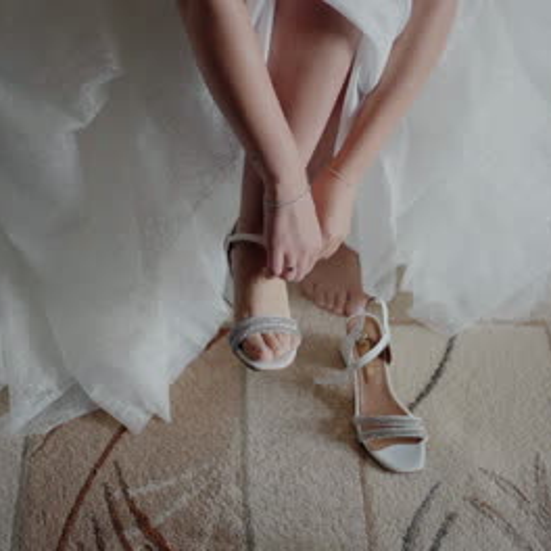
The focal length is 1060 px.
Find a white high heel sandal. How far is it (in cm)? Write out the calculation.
Position in the image: (378, 397)
Edges: (355, 314), (401, 470)
Apparent size = sqrt((401 - 355)^2 + (470 - 314)^2) = 163 px
True size ≈ 22.0 cm
Depth = focal length * true size / apparent size = 1060 * 22.0 / 163 = 143.1 cm
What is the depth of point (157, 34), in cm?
125.1
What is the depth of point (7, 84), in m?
1.260
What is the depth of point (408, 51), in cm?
127.5
